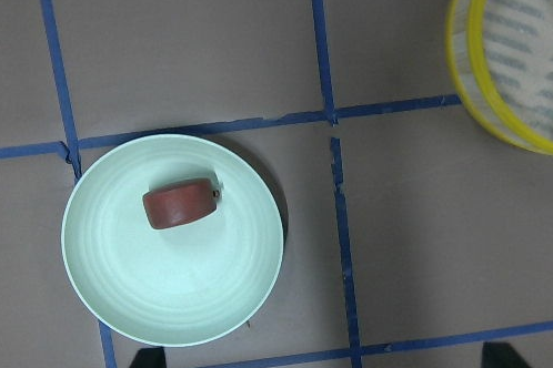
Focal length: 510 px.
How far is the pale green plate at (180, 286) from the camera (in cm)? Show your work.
Actual size ≈ 20.1 cm
Opposite edges: (94, 163), (249, 317)
Size in the image = √((249 − 94)² + (317 − 163)²) = 218 px
Depth = focal length × actual size / size in the image = 510 × 20.1 / 218 = 47.0 cm
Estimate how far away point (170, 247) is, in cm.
49.3
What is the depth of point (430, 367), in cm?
52.1
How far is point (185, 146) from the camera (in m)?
0.47
